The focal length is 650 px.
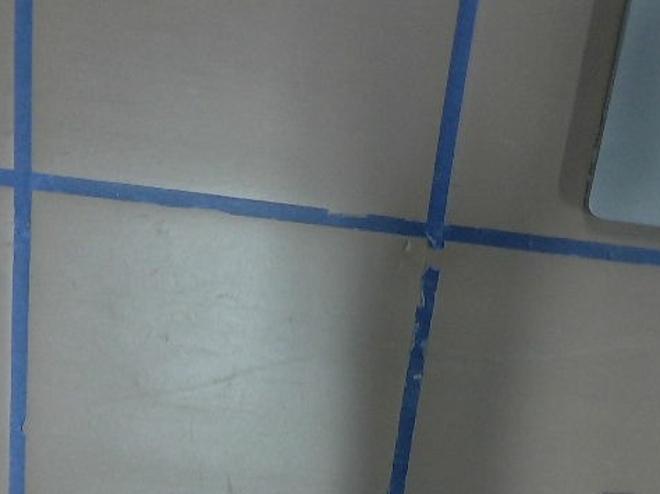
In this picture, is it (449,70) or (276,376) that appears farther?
(276,376)

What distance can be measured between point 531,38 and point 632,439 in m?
0.248

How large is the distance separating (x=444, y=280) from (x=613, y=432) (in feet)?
0.473

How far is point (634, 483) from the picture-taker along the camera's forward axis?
15.56 inches

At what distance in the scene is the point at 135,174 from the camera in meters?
0.376

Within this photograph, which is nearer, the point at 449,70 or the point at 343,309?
the point at 449,70

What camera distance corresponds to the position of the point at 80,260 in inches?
15.19

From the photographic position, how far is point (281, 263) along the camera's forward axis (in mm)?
381

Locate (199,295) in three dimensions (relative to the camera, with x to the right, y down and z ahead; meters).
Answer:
(-0.078, 0.029, 0.386)

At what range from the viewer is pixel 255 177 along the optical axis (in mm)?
374

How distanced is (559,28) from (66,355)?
1.124 ft

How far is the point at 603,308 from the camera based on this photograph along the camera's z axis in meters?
0.377

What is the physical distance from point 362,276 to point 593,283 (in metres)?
0.136

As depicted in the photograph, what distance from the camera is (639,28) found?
1.137ft

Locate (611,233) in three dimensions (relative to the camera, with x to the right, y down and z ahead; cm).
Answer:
(16.3, -0.8, 37.0)

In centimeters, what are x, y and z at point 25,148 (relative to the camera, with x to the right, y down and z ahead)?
(-17.3, -5.6, 37.6)

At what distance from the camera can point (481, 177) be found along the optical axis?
1.207 feet

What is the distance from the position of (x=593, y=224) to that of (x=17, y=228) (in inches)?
13.20

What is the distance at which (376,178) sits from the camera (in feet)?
1.217

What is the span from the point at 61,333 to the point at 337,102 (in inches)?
8.47
